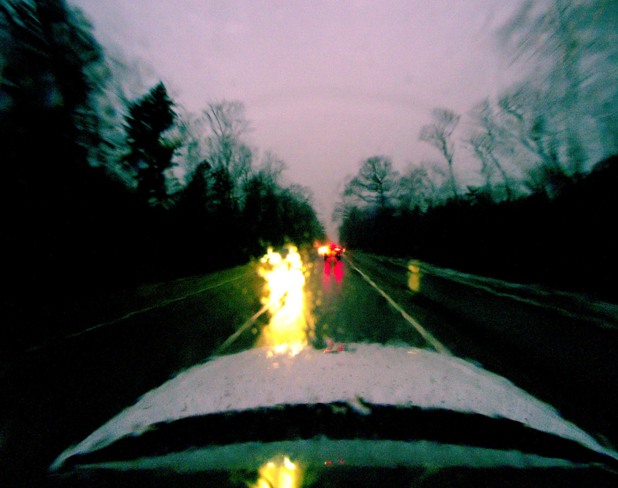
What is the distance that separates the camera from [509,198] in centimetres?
3990

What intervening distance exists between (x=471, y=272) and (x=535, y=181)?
8193 mm

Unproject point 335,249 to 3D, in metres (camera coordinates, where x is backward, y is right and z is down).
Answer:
(-25.92, 2.71, 0.51)

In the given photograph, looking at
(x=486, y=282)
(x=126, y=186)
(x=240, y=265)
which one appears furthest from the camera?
(x=240, y=265)

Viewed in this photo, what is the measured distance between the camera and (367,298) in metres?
7.29

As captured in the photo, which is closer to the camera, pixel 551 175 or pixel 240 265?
pixel 551 175

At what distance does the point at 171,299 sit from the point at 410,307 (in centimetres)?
726

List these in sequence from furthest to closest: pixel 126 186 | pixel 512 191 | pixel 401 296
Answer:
pixel 512 191 > pixel 126 186 > pixel 401 296

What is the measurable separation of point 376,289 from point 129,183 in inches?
580

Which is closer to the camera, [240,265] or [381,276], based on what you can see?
[381,276]

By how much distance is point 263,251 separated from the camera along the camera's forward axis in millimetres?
48819

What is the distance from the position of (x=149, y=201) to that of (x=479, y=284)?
18160 millimetres

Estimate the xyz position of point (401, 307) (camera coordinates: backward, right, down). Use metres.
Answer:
(-6.21, 2.28, 1.53)

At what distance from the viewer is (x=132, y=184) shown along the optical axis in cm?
1551

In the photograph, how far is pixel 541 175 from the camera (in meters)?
16.1

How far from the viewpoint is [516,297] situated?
743cm

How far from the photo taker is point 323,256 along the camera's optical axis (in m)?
26.1

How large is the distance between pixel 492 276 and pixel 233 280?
1339cm

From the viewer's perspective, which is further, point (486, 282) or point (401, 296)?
point (486, 282)

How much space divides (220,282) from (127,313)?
514cm

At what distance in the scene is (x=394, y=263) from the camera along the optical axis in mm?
8541

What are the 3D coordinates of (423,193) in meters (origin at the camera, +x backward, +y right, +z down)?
(-22.59, 10.28, -4.41)

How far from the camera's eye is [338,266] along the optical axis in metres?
25.9
